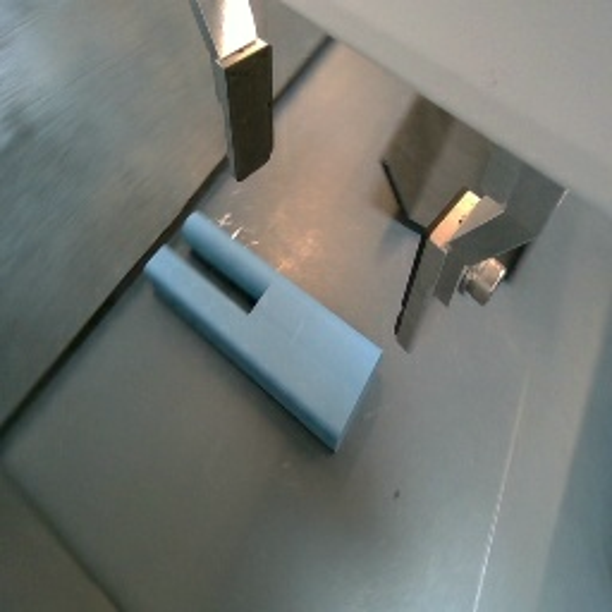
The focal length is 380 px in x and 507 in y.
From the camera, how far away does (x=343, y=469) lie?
20.7 centimetres

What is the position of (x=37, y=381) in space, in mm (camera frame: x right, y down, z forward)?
(-157, 33, 223)

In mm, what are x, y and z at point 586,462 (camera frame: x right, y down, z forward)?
(161, 65, 208)

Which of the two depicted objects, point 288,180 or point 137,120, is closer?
point 137,120

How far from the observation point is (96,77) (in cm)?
25.1

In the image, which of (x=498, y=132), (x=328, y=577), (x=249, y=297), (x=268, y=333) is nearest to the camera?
(x=498, y=132)

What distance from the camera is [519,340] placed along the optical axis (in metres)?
0.241

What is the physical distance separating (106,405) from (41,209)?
99mm

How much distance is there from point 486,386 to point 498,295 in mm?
56

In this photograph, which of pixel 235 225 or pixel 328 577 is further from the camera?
pixel 235 225

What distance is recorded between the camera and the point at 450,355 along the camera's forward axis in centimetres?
23.7

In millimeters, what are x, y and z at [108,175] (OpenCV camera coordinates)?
(-129, -67, 251)

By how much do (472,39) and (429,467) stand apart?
0.598 feet

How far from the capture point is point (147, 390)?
22.7 cm

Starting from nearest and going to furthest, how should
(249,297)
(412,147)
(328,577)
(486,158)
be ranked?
(328,577) → (249,297) → (412,147) → (486,158)

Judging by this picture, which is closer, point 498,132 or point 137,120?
point 498,132

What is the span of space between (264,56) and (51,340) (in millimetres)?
185

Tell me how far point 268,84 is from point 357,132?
20.7 cm

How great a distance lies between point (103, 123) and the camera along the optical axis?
25.2 centimetres

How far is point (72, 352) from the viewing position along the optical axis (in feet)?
0.785

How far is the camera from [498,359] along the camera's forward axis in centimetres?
23.5

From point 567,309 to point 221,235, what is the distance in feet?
0.783

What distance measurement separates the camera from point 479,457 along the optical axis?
0.209 m
